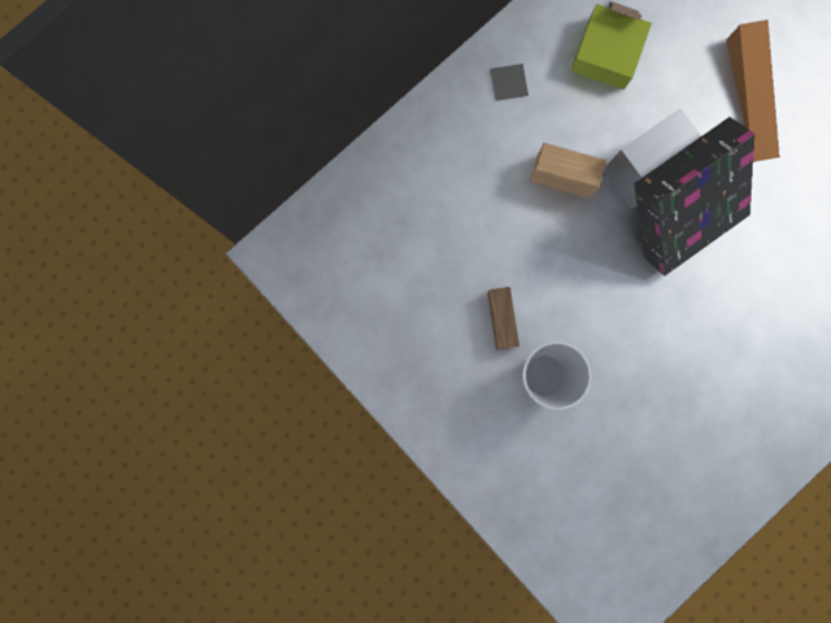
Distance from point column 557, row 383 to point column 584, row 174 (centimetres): 30.3
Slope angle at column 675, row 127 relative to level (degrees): 0
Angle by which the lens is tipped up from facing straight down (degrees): 5
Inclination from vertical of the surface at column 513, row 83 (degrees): 90
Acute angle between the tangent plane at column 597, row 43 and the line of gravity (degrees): 90
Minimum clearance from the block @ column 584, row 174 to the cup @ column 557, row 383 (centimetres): 23.3
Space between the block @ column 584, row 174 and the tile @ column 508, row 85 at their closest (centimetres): 9.2
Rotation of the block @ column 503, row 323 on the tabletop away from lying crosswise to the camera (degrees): 82
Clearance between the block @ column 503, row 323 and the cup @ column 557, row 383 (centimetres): 2.2
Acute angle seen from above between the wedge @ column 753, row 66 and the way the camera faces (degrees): 11
